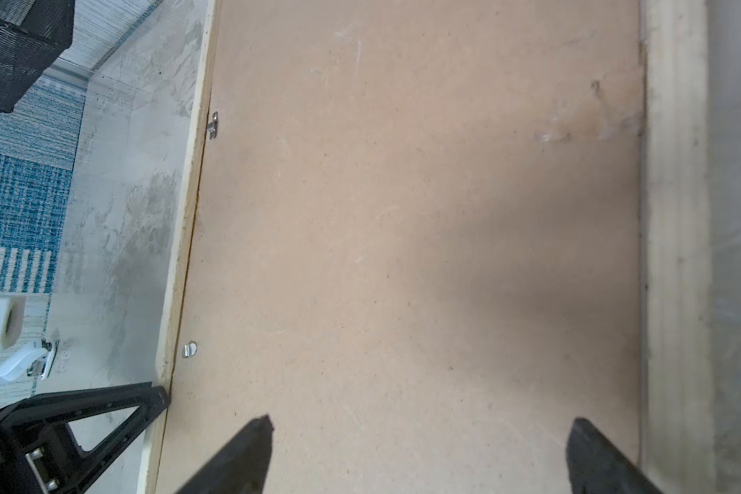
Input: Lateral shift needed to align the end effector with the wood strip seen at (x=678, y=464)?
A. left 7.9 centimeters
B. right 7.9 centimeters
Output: B
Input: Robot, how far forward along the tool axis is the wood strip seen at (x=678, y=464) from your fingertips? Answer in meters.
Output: 0.005 meters
